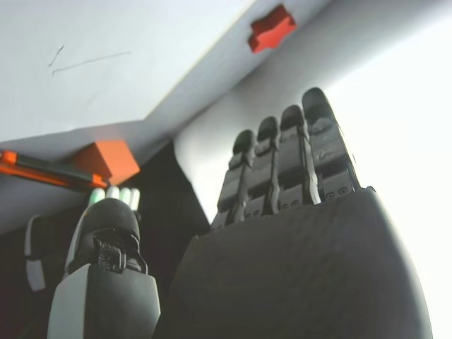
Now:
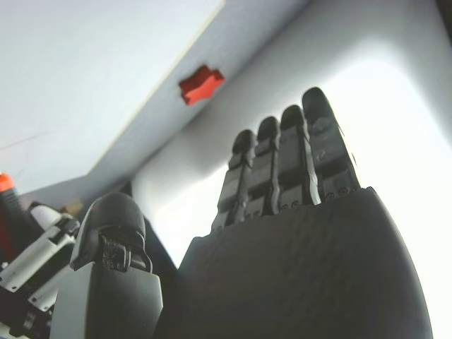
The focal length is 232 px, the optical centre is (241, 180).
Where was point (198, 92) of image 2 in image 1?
[268, 36]
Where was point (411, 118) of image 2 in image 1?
out of view
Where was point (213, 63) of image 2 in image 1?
[289, 4]
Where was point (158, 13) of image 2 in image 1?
out of view
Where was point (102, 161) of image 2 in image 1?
[158, 108]
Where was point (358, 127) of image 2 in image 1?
[435, 92]
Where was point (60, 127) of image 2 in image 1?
[140, 50]
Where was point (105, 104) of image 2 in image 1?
[184, 32]
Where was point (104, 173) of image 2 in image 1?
[155, 123]
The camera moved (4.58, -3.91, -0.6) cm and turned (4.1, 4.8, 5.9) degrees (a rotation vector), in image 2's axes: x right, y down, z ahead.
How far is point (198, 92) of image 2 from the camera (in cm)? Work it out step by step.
In image 1: (268, 36)
Lens distortion: small
Corrected for the turn = (268, 36) rotated by (-4.1, -4.8, -5.9) degrees = (234, 58)
Parallax in x = 234 - 198 = 36 px
Pixels from centre = 234 - 241 = -7 px
Depth = (focal length * move right - pixels from centre * move ahead) / parallax = (232 * 4.58 - (-7) * (-0.6)) / 36 = (1062.56 - 4.2) / 36 = 1058.36 / 36 = 29.4 cm
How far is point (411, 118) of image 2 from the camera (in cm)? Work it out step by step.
In image 1: out of view, so can't triangulate
Depth by eye ~ 29.1 cm
